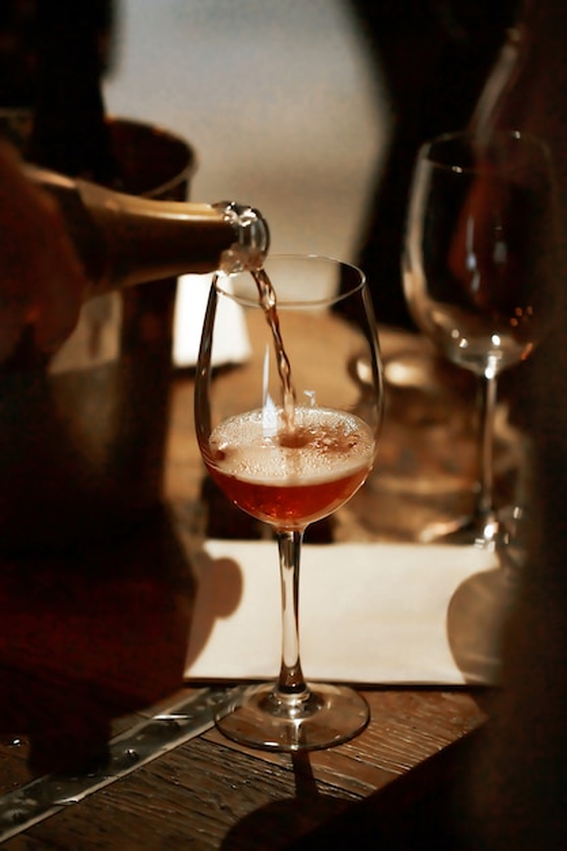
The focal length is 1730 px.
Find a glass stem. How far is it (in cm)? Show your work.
Pixel: (290, 615)
Opposite edges: (288, 532), (291, 695)
Apparent span = √((291 − 288)² + (695 − 532)²) = 163 px
Actual span ≈ 6.9 cm
Depth = focal length × actual span / apparent span = 1730 × 6.9 / 163 = 73.2 cm
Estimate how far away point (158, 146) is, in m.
0.855
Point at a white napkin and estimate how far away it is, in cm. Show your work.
Pixel: (351, 612)
Opposite edges: (196, 612), (501, 615)
Apparent span = √((501 − 196)² + (615 − 612)²) = 305 px
Actual span ≈ 14.0 cm
Depth = focal length × actual span / apparent span = 1730 × 14.0 / 305 = 79.4 cm
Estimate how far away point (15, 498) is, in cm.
80.5
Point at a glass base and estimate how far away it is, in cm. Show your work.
Pixel: (295, 718)
Opposite edges: (216, 723), (369, 713)
Apparent span = √((369 − 216)² + (723 − 713)²) = 153 px
Actual span ≈ 6.4 cm
Depth = focal length × actual span / apparent span = 1730 × 6.4 / 153 = 72.4 cm
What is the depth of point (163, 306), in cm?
81.1
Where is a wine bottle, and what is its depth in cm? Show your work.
Pixel: (151, 234)
Opposite edges: (26, 171), (265, 250)
Apparent span = √((265 − 26)² + (250 − 171)²) = 252 px
Actual span ≈ 10.9 cm
Depth = focal length × actual span / apparent span = 1730 × 10.9 / 252 = 74.8 cm
